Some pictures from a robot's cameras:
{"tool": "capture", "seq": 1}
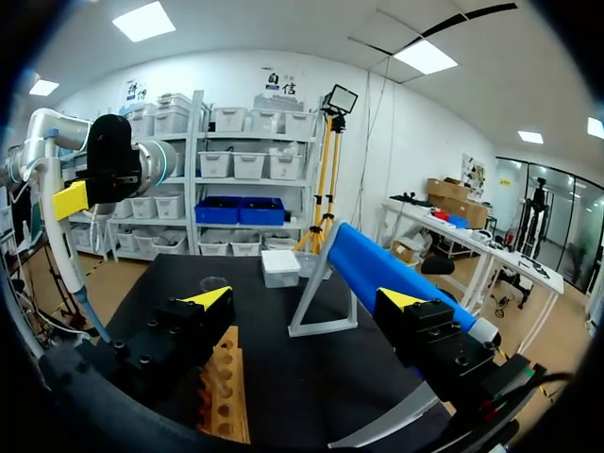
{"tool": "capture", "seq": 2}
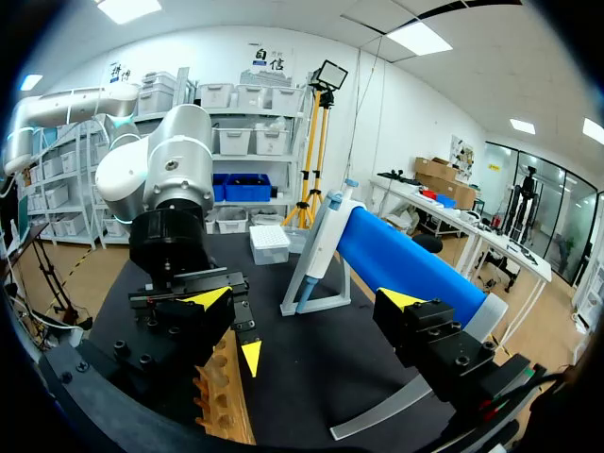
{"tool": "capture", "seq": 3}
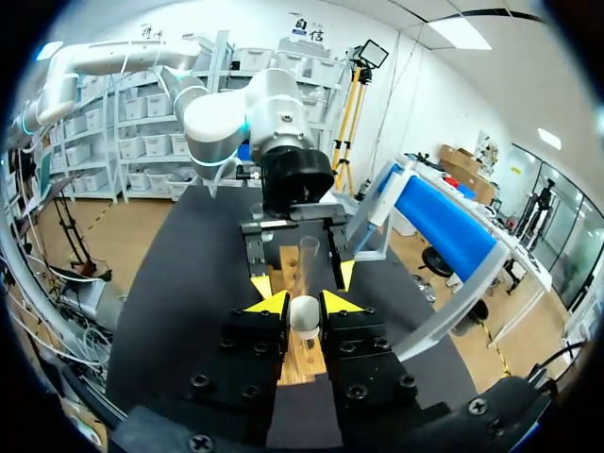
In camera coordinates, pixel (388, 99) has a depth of 2.10m.
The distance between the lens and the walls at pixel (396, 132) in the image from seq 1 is 2.49m.
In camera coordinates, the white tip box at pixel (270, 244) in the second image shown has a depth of 0.55m.
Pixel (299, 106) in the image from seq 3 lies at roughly 0.27m from the camera.
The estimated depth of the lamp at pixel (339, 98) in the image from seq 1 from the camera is 1.42m.
